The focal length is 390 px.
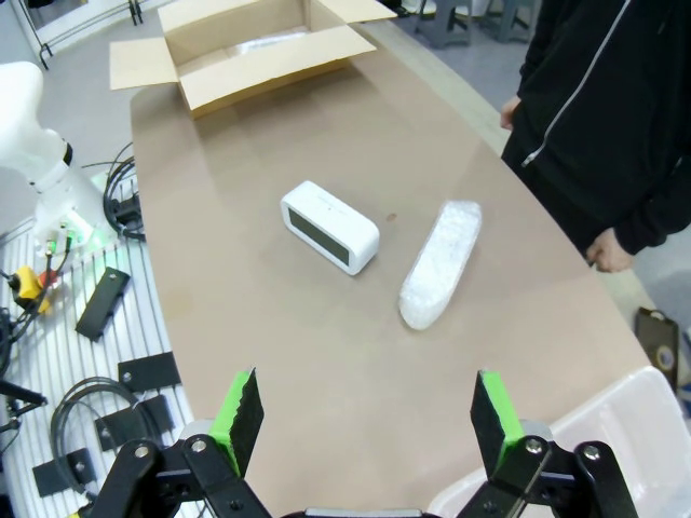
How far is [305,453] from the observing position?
0.414 m

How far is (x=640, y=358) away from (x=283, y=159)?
2.140 feet

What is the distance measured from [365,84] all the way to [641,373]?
0.694 meters

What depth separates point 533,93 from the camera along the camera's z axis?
0.635 metres

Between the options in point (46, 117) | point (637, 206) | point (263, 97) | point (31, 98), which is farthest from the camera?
point (46, 117)

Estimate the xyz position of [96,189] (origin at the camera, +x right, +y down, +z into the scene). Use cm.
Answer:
(-54.0, -17.1, 72.1)

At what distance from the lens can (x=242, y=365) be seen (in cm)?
46.6

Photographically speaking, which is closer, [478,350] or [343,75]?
[478,350]

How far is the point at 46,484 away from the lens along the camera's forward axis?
476 mm

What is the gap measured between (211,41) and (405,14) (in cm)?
233.8

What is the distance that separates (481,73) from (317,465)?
2.516m

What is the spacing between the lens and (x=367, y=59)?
30.74 inches

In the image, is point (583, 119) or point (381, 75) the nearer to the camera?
point (583, 119)

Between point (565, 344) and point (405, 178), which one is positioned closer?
point (565, 344)

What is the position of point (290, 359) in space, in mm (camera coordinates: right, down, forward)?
(-67, 113, 470)

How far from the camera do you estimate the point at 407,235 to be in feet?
1.822

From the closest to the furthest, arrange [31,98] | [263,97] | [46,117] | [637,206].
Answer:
[31,98], [637,206], [263,97], [46,117]

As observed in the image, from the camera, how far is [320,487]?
39.5 centimetres

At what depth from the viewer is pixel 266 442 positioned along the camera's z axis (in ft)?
1.378

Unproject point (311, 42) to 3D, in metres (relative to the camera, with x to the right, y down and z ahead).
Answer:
(-0.062, -0.417, 0.640)

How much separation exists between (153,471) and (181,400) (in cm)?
56.1

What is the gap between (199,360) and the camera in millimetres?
469

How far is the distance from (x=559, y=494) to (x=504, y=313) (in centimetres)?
44.2
